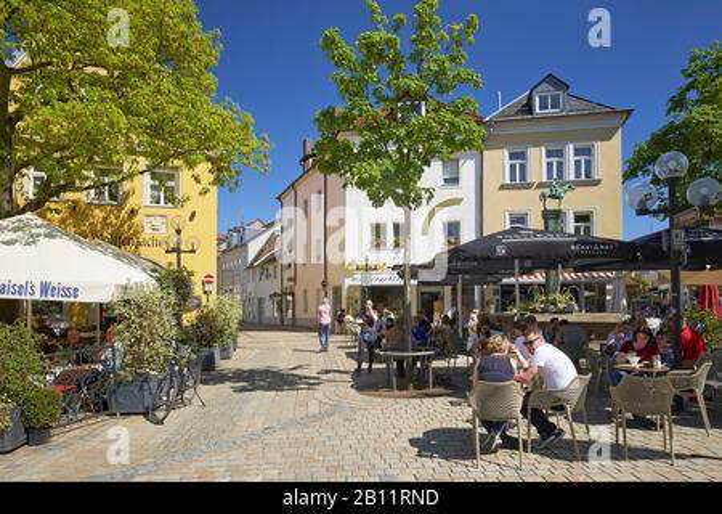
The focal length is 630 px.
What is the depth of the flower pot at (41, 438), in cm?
734.4
